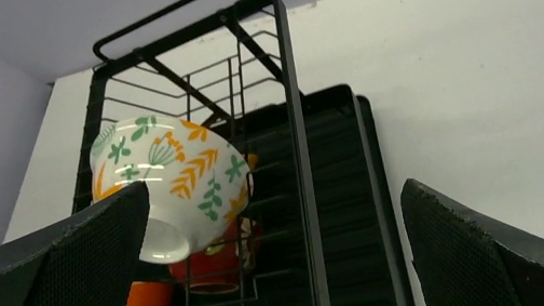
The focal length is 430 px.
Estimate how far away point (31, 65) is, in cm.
95.8
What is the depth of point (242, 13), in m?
0.35
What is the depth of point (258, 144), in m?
0.60
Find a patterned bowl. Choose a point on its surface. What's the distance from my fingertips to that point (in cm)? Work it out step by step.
Where the fingertips would meet: pixel (275, 180), depth ≈ 14.9 cm
Patterned bowl: pixel (192, 171), depth ≈ 26.1 cm
Forward = object depth - fingertip depth = 26.1 - 14.9 = 11.2 cm
Right of the fingertips ≈ -5.2 cm
Down from the fingertips ≈ 0.8 cm
Straight-line distance = sqrt(forward^2 + right^2 + down^2) = sqrt(11.2^2 + (-5.2)^2 + 0.8^2) = 12.4 cm
